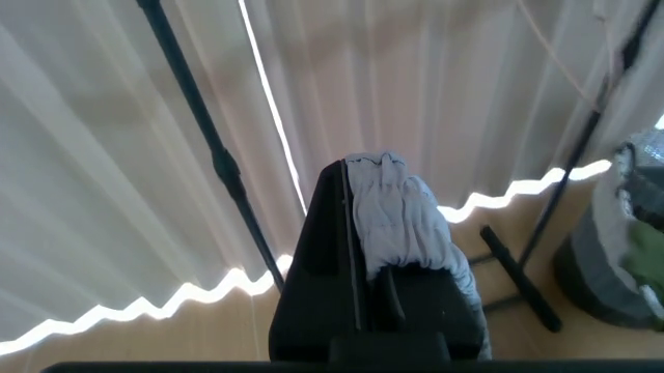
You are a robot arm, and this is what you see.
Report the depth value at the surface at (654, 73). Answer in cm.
Around 105.2 cm.
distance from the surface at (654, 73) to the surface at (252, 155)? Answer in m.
Around 1.268 m.
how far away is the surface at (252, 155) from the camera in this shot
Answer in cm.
Around 86.9 cm.
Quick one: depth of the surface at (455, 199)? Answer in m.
Around 1.233 m.
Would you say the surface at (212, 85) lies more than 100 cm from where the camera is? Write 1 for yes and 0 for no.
0
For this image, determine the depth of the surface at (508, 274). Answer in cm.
Around 111.3 cm.
